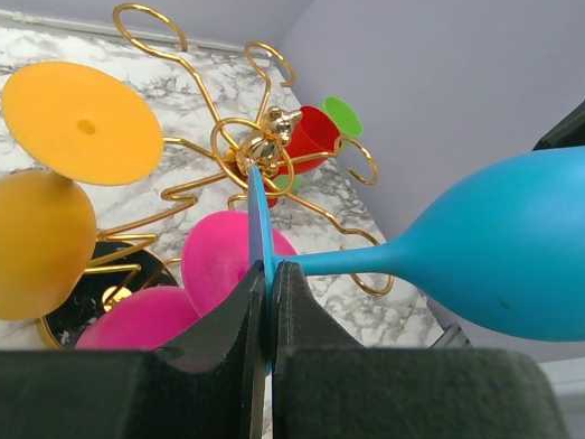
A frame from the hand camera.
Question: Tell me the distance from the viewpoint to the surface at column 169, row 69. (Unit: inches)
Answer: The camera is 30.0 in from the surface at column 169, row 69.

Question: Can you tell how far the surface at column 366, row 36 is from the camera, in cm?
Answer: Around 89.8 cm.

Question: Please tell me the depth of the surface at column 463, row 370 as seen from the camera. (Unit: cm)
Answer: That's 3.2 cm.

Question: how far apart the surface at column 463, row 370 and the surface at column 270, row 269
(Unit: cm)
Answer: About 10.3 cm, straight-line.

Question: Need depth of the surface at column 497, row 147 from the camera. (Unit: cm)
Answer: The surface at column 497, row 147 sits about 77.7 cm away.

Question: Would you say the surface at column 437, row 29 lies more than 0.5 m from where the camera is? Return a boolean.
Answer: true

